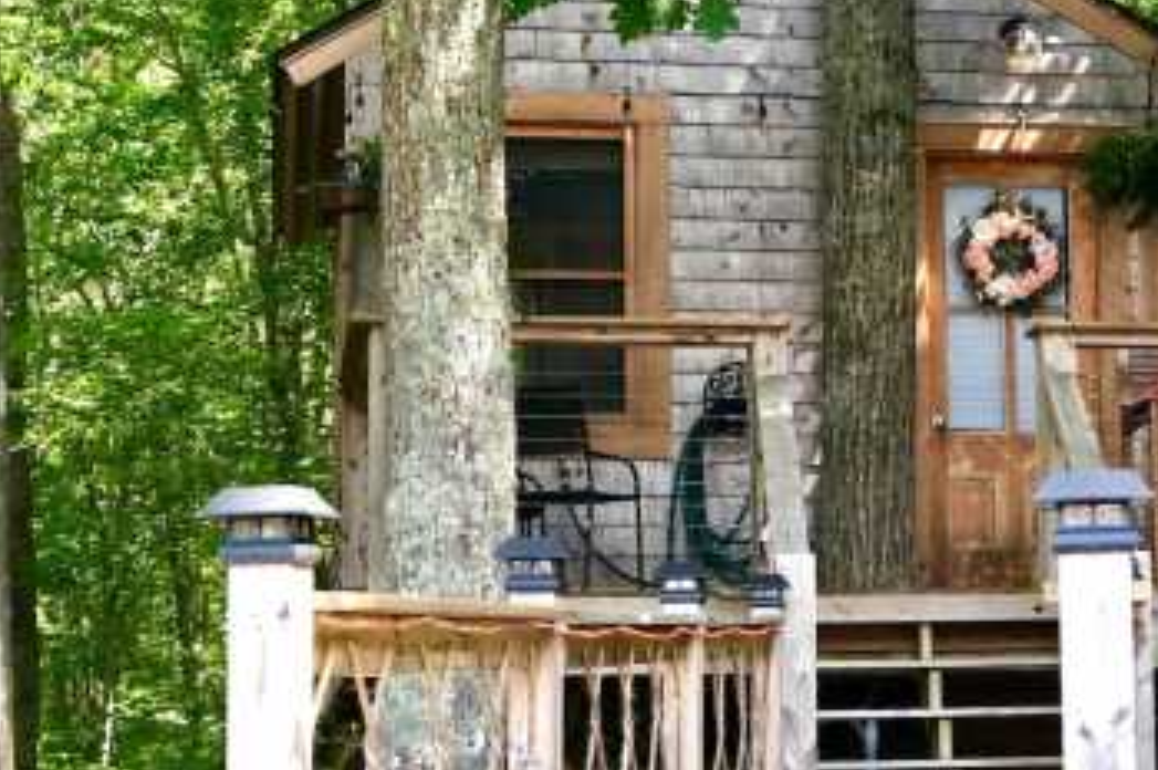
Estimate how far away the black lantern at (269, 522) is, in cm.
308.8
